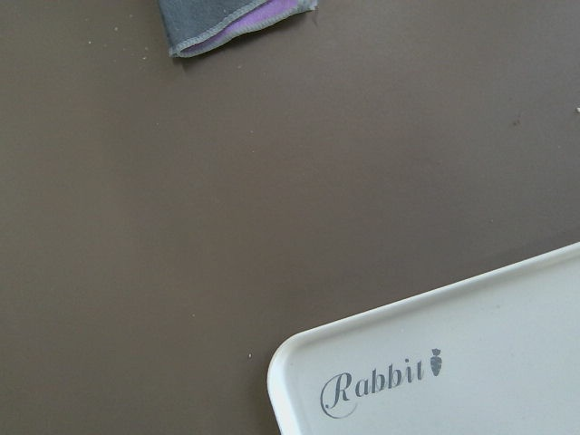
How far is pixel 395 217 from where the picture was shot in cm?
28.9

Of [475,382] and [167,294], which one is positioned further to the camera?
[167,294]

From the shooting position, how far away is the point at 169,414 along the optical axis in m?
0.316

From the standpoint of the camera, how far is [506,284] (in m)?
0.268

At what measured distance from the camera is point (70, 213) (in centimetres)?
35.1

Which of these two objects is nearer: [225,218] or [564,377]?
[564,377]

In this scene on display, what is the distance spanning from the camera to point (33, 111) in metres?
0.370

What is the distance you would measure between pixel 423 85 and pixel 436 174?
6.3 cm

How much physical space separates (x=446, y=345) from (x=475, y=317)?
0.086 feet

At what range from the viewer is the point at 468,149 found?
28.2cm

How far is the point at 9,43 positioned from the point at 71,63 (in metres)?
0.075

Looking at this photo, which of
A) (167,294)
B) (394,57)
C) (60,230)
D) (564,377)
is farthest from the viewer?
(60,230)

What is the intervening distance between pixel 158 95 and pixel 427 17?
214 mm

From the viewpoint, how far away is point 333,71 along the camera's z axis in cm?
30.8

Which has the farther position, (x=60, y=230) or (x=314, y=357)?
(x=60, y=230)

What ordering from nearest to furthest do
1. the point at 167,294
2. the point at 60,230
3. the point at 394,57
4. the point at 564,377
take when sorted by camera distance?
the point at 564,377 → the point at 394,57 → the point at 167,294 → the point at 60,230

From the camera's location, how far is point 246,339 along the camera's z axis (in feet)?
1.007

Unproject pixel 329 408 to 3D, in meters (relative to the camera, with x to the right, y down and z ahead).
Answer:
(0.026, 0.132, 0.287)

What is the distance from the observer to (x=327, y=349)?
290 millimetres

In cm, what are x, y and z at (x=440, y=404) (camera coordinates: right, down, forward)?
(9.7, 12.2, 27.1)

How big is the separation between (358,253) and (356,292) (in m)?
0.027

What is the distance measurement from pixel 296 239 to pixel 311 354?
8.1cm

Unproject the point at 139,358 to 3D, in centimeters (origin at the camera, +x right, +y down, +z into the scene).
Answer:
(-11.8, 11.1, 32.5)
